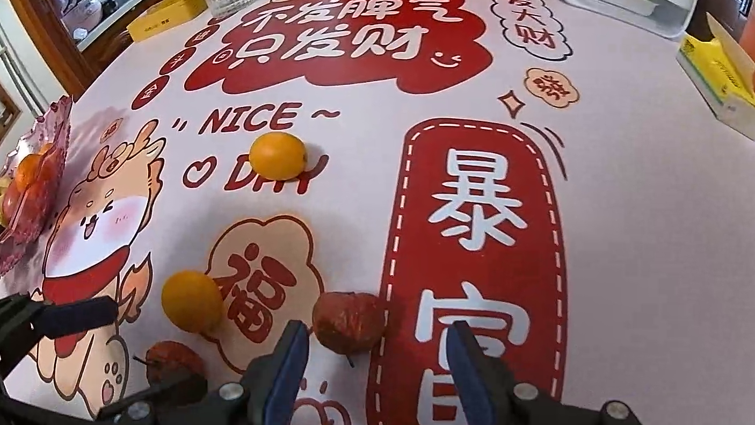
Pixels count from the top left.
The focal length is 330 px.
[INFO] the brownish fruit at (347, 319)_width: 3.2 cm
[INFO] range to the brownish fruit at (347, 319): 13.3 cm
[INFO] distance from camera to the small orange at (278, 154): 18.0 cm
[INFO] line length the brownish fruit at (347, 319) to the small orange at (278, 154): 10.5 cm
